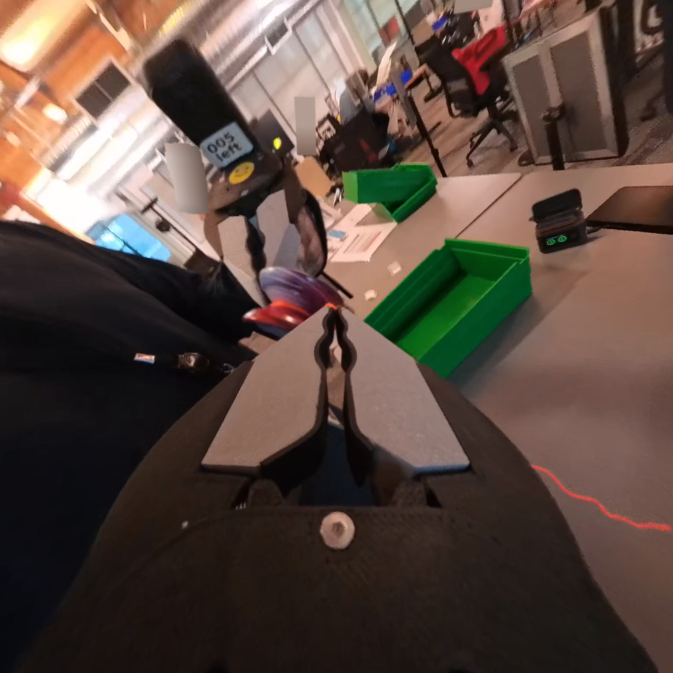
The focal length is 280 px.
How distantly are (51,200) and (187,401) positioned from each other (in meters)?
5.802

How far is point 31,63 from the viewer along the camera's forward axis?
314.0 cm

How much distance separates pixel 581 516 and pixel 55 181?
6.091 metres

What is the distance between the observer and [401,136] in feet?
15.582

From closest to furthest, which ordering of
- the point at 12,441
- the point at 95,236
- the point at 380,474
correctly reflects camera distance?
the point at 380,474 < the point at 12,441 < the point at 95,236

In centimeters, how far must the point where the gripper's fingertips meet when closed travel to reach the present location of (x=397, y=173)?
105.8

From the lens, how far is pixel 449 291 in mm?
694

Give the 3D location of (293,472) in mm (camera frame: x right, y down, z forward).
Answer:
(-11, 34, 70)

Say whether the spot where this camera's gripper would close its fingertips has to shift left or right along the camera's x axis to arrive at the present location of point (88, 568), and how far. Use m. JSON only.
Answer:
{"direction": "left", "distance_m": 0.043}

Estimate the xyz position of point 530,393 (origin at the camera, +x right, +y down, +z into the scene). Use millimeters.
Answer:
(305, 89, 445)

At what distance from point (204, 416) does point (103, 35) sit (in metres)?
5.495

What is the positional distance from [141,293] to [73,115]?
16.229ft

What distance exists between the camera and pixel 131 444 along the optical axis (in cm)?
23.1

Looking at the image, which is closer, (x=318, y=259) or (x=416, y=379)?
(x=416, y=379)

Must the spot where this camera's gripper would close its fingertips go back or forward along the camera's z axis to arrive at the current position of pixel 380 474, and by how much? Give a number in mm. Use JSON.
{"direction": "back", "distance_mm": 82}

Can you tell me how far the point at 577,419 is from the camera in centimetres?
38.9

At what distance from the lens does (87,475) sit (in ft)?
0.666

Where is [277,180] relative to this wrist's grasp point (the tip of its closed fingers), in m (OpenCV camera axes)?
(-0.048, -0.113, 0.078)

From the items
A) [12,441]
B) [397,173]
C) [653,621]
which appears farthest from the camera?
[397,173]

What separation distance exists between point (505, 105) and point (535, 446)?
12.141 ft

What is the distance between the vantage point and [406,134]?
4755mm

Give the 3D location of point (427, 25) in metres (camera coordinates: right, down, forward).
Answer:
(1.355, -4.628, 4.205)

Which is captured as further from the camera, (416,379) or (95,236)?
(95,236)

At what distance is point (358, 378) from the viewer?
0.092 meters

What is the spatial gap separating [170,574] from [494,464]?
0.066m

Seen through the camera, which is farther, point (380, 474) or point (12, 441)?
point (12, 441)

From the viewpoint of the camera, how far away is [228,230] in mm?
225
